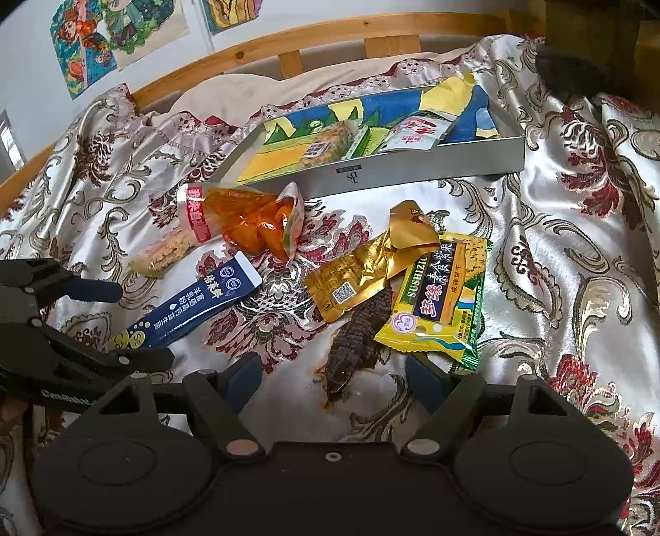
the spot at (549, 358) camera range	12.9 centimetres.
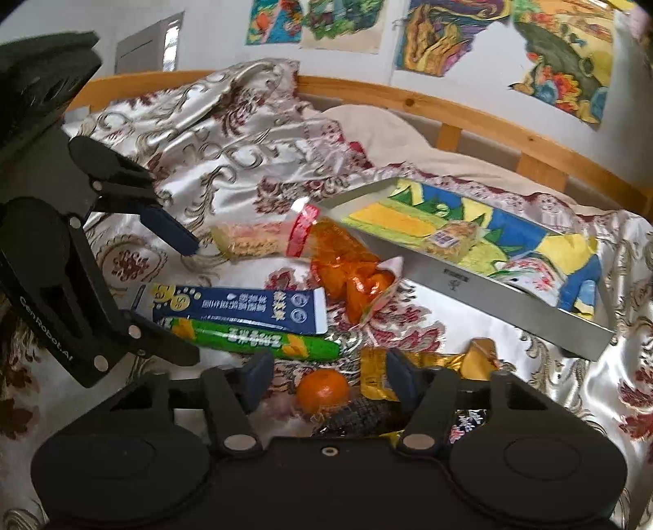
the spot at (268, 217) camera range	38.4 centimetres.
